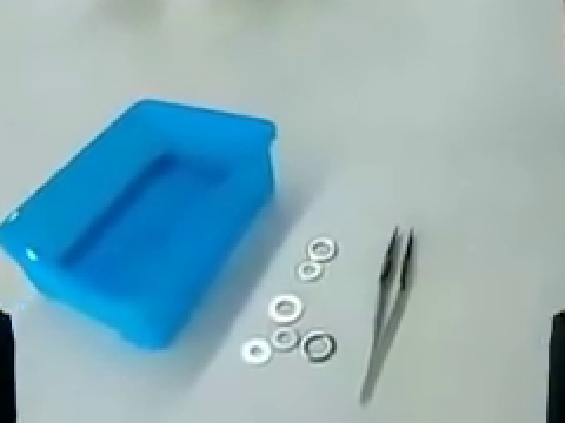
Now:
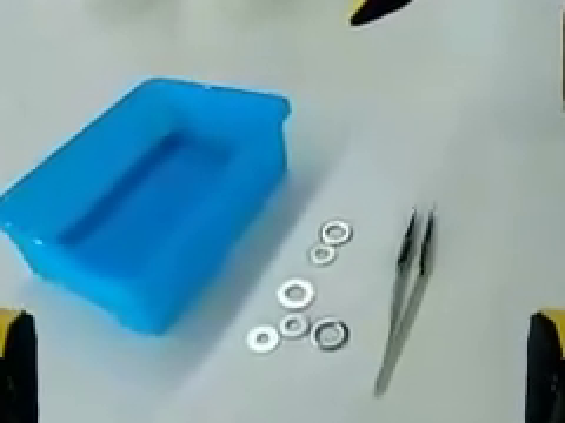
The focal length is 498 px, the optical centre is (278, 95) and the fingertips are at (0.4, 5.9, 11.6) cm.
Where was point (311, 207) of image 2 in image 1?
[298, 226]
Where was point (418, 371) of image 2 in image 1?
[403, 381]
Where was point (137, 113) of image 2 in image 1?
[130, 136]
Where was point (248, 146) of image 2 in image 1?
[237, 168]
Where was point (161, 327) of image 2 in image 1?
[162, 342]
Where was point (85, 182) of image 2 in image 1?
[82, 204]
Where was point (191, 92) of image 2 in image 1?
[181, 114]
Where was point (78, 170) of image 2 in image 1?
[76, 193]
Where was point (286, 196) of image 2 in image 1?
[274, 216]
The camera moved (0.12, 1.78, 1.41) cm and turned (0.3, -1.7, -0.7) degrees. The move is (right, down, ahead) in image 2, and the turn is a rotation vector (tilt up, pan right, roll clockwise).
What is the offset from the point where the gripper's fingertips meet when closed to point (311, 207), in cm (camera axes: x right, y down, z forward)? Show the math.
Same point in image 1: (298, 226)
Lens distortion: too large to triangulate
Depth: about 30.3 cm
Right of the camera: about 2.1 cm
Down from the camera: about 7.0 cm
From the fingertips = (right, down, depth) - fingertips = (2.1, 7.0, 30.3) - (0.4, 5.9, 11.6) = (1.7, 1.1, 18.7) cm
Between the fingers? no
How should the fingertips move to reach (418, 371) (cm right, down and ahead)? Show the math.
Same point in image 1: (403, 381)
Lens distortion: too large to triangulate
Depth: about 19.7 cm
Right of the camera: about 6.4 cm
Down from the camera: about 12.7 cm
From the fingertips = (right, down, depth) - fingertips = (6.4, 12.7, 19.7) - (0.4, 5.9, 11.6) = (6.0, 6.8, 8.1) cm
Between the fingers? no
